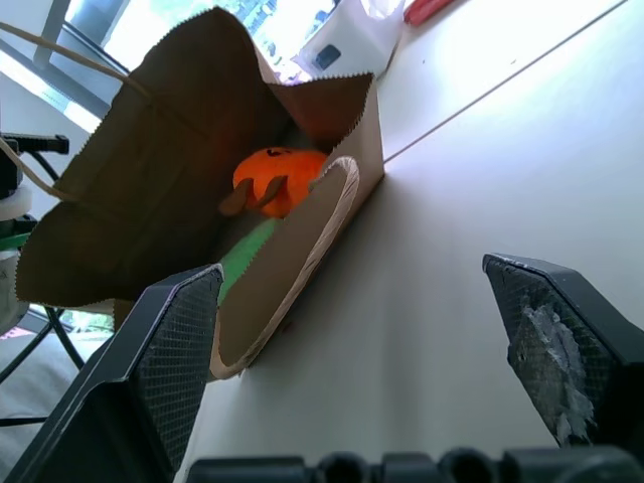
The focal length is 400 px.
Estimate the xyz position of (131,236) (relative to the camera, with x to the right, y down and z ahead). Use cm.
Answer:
(-14.4, -0.3, 30.9)

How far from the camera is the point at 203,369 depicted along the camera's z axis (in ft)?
0.29

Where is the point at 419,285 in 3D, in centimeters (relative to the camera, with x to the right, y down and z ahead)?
(5.5, 2.4, 21.3)

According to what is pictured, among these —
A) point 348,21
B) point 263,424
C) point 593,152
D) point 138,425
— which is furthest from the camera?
point 348,21

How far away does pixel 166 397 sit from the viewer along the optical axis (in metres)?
0.07

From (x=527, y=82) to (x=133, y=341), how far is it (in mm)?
261

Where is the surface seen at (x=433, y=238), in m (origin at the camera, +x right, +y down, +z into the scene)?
(0.067, -0.001, 0.225)

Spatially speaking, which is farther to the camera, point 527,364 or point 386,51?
point 386,51

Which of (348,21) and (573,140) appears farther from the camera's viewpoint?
(348,21)

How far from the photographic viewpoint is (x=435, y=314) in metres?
0.19

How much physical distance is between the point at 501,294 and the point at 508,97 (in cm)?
19.3

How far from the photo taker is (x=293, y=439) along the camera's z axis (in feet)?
0.74

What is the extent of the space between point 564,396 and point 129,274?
0.32m

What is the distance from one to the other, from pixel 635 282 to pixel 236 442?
0.24m

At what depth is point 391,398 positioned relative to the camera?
7.36 inches

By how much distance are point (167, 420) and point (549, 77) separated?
0.844ft

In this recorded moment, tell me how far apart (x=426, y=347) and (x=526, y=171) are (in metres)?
0.10

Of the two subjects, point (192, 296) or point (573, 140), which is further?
point (573, 140)

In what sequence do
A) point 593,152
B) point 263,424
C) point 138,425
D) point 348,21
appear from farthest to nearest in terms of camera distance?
point 348,21 > point 263,424 > point 593,152 > point 138,425

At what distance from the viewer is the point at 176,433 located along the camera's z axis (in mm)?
70

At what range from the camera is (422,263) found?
0.22 metres

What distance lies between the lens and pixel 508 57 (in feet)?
0.87

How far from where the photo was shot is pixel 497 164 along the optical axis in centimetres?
22.0
